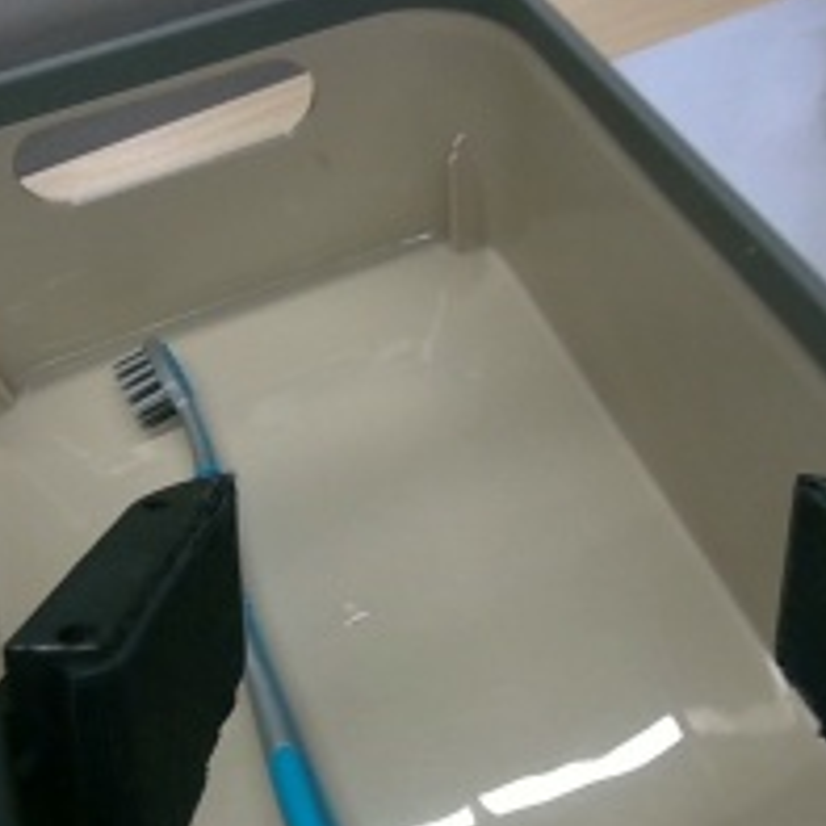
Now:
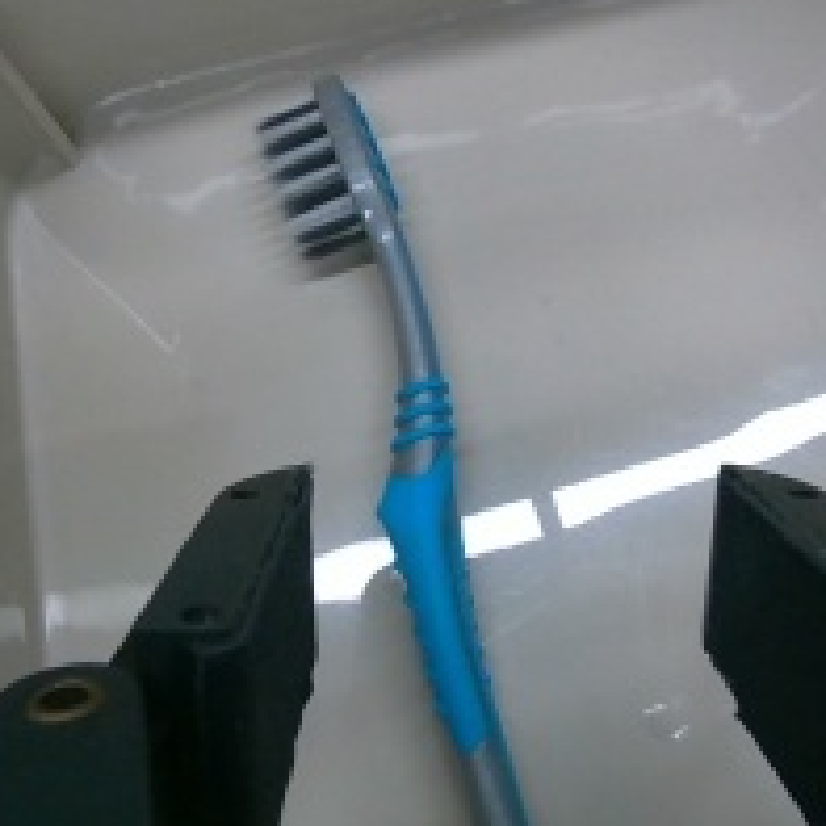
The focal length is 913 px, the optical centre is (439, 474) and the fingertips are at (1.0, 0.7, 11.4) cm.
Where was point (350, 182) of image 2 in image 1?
[163, 385]
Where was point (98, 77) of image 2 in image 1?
[27, 355]
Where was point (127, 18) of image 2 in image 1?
[41, 321]
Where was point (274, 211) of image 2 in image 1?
[125, 409]
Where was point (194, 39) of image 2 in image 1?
[77, 327]
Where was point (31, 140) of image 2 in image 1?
out of view
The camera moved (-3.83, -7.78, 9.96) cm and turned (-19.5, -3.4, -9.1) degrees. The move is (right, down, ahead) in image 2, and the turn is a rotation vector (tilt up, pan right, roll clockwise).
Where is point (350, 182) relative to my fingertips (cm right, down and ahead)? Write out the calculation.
Match in image 1: (163, 385)
Lens distortion: small
Without the rotation = (163, 385) rotated by (19.5, 3.4, 9.1) degrees = (241, 8)
Disparity in y = 8 - 182 = -174 px
Pixels from centre = 8 - 474 = -466 px
Depth = (focal length * move down - pixels from centre * move ahead) / disparity = (913 * (-7.78) - (-466) * 9.96) / (-174) = (-7103.14 - (-4641.36)) / (-174) = -2461.78 / (-174) = 14.1 cm
Right of the camera = (x - centre x) * depth / focal length = (350 - 439) * 14.1 / 913 = -1.4 cm
Down from the camera = (y - centre y) * depth / focal length = (182 - 474) * 14.1 / 913 = -4.5 cm
From the fingertips = (right, down, depth) - fingertips = (-1.4, -4.5, 14.1) - (1.0, 0.7, 11.4) = (-2.4, -5.2, 2.7) cm
Between the fingers? no
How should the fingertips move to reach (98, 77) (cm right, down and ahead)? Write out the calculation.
Match in image 1: (27, 355)
Lens distortion: small
Without the rotation = (27, 355) rotated by (19.5, 3.4, 9.1) degrees = (97, -50)
Disparity in y = -50 - 77 = -127 px
Pixels from centre = -50 - 474 = -524 px
Depth = (focal length * move down - pixels from centre * move ahead) / disparity = (913 * (-7.78) - (-524) * 9.96) / (-127) = (-7103.14 - (-5219.04)) / (-127) = -1884.1 / (-127) = 14.8 cm
Right of the camera = (x - centre x) * depth / focal length = (98 - 439) * 14.8 / 913 = -5.5 cm
Down from the camera = (y - centre y) * depth / focal length = (77 - 474) * 14.8 / 913 = -6.4 cm
From the fingertips = (right, down, depth) - fingertips = (-5.5, -6.4, 14.8) - (1.0, 0.7, 11.4) = (-6.5, -7.1, 3.4) cm
Between the fingers? no
